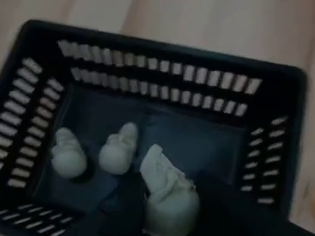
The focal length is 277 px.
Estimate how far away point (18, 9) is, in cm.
22.9
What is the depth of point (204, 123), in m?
0.182
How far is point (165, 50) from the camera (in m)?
0.142
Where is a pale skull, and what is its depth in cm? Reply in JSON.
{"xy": [169, 194], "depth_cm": 9.7}
